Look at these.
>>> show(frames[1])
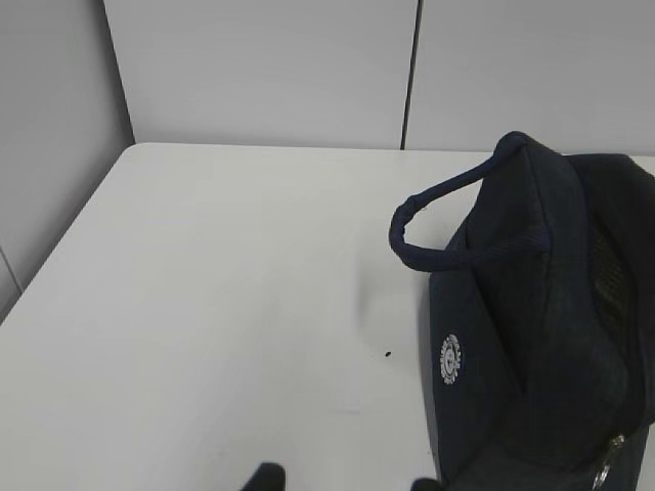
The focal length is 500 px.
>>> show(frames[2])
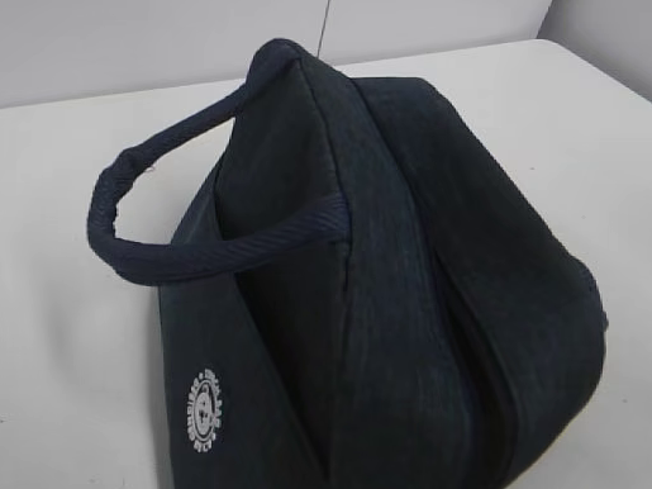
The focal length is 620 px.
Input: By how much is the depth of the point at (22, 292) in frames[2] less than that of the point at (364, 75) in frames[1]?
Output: 28.9 cm.
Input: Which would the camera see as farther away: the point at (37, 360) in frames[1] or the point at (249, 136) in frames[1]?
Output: The point at (249, 136) in frames[1].
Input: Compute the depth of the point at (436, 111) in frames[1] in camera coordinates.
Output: Around 67.5 cm.
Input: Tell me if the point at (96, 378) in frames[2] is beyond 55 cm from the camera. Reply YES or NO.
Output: NO.
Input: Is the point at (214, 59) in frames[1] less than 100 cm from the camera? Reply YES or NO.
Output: YES.
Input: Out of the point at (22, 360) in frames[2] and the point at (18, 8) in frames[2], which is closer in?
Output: The point at (22, 360) in frames[2].
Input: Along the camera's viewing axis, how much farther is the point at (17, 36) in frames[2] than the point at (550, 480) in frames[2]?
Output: Around 11.6 cm.
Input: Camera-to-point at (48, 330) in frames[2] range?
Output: Around 33.7 cm.
